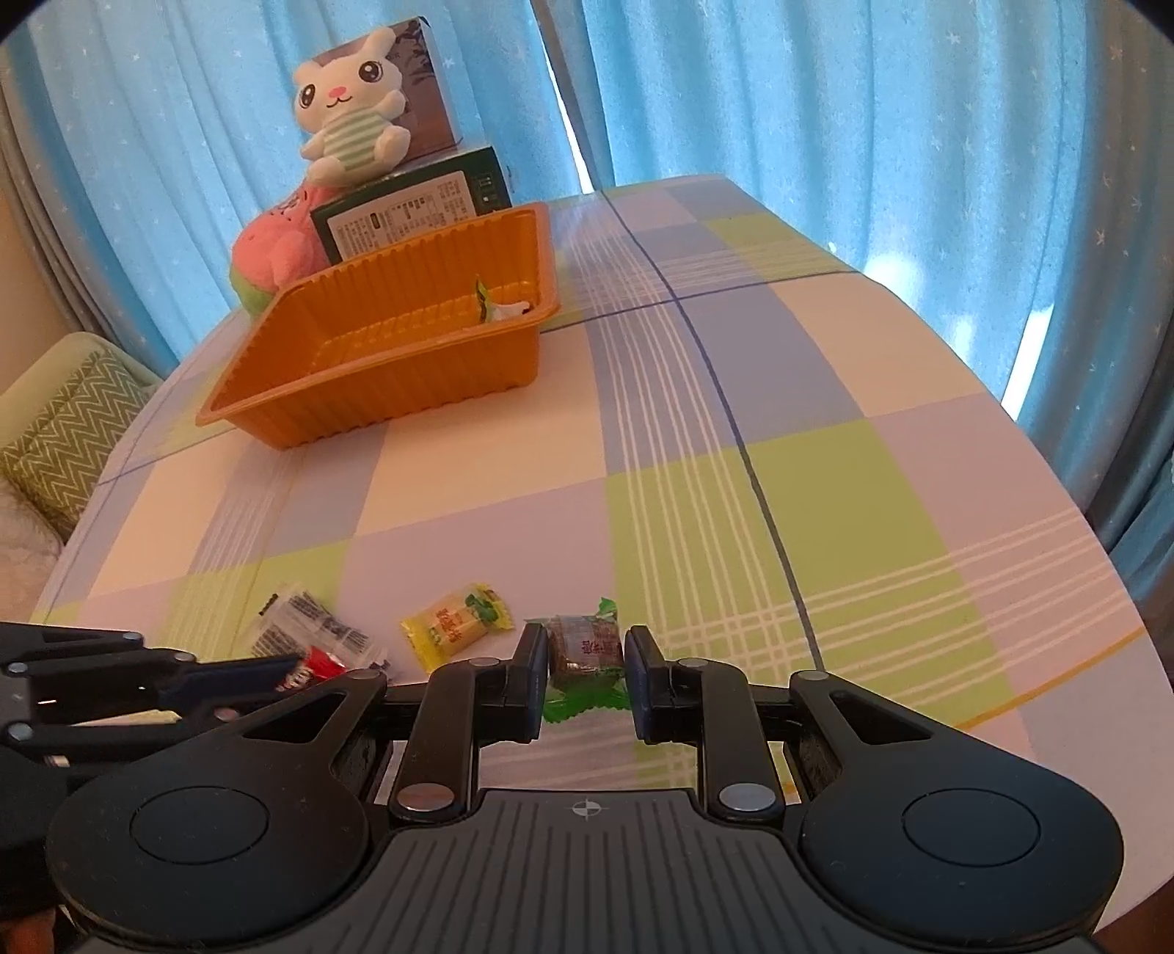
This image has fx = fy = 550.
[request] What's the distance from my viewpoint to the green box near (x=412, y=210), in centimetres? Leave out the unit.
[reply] 47.5
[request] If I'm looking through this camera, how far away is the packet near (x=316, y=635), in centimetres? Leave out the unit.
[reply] 22.1
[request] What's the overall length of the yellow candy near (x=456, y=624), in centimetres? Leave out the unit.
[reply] 4.6
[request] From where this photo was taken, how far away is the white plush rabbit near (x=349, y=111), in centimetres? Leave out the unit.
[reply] 41.4
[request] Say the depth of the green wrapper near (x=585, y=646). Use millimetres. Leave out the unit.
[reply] 128
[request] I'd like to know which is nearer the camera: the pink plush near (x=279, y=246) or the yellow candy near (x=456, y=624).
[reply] yellow candy
